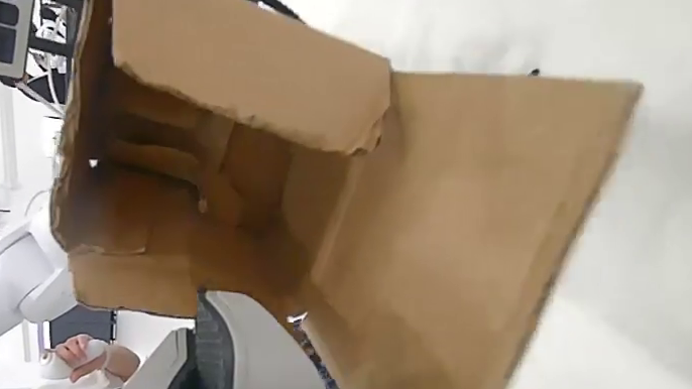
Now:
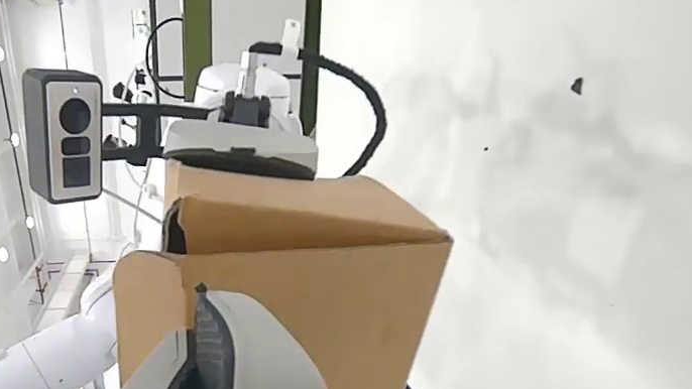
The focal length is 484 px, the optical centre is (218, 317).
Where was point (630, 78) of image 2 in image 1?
[593, 74]
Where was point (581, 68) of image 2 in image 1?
[544, 58]
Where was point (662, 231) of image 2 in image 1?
[606, 224]
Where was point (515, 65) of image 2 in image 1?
[475, 47]
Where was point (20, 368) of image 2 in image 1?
out of view
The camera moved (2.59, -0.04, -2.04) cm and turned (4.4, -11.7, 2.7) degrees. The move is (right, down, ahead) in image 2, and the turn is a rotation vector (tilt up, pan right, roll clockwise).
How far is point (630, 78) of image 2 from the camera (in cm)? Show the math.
Match in image 1: (593, 74)
Lens distortion: too large to triangulate
Depth by eye: about 20.2 cm
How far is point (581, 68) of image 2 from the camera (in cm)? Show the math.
Match in image 1: (544, 58)
Lens distortion: too large to triangulate
Depth by eye: about 23.0 cm
